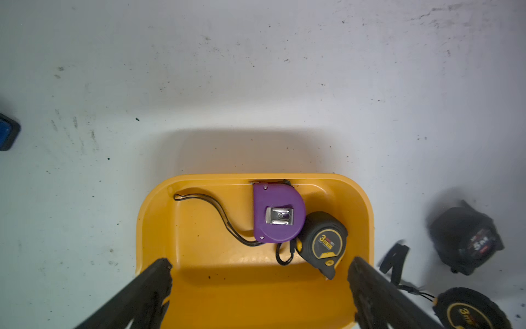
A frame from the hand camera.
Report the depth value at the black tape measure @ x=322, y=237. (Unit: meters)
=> 0.223
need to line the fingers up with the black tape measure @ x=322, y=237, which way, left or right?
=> right
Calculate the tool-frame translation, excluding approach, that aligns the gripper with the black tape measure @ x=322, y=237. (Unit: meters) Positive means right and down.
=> (0.076, 0.088)
